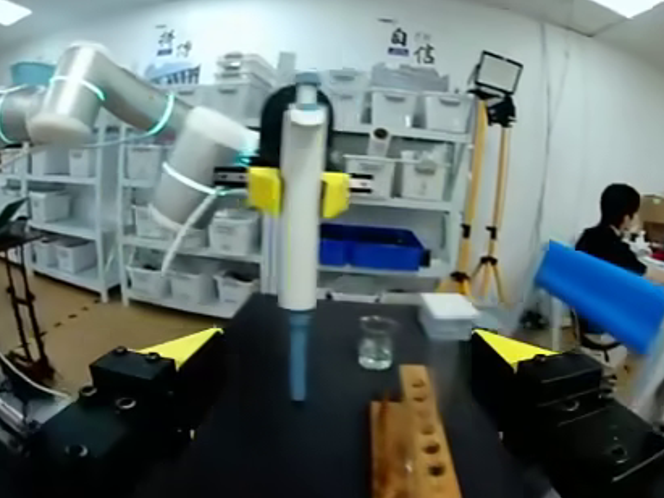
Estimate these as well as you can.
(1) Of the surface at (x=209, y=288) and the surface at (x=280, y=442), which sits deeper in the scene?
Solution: the surface at (x=209, y=288)
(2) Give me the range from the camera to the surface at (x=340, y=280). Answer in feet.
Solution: 7.7 feet
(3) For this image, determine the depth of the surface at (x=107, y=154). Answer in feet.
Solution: 7.3 feet
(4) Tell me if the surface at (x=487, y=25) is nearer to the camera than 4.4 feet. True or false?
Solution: false
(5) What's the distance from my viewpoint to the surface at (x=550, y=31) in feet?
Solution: 6.8 feet
